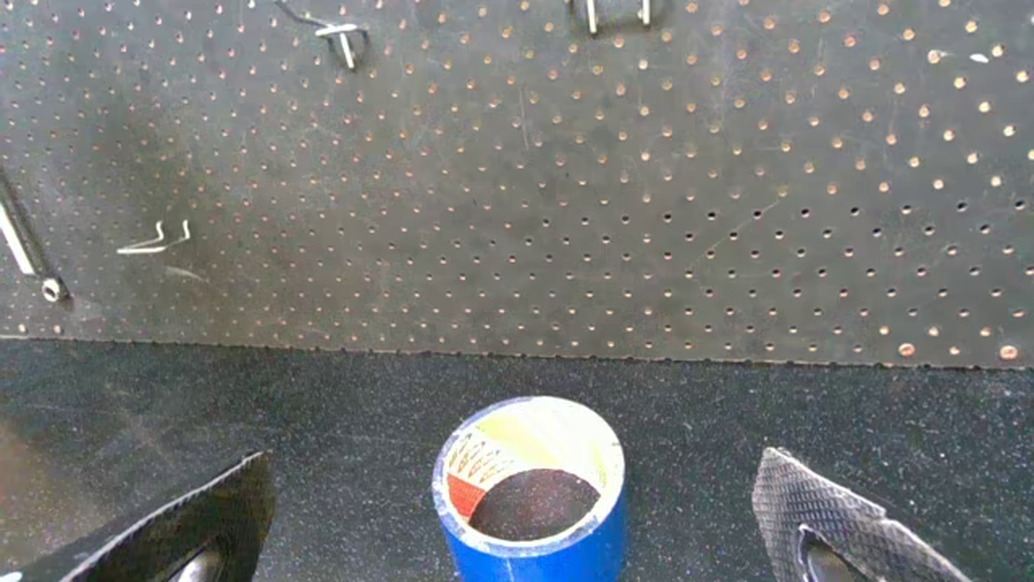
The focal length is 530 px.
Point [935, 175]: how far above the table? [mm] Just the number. 122
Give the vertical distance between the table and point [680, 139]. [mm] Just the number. 151
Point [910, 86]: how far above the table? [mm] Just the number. 169
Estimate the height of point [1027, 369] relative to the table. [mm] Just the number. 0
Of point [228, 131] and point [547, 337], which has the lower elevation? point [547, 337]
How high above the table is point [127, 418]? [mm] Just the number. 0
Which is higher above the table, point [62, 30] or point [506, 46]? point [62, 30]
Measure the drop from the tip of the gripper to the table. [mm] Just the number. 159
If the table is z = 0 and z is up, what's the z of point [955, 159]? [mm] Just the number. 130
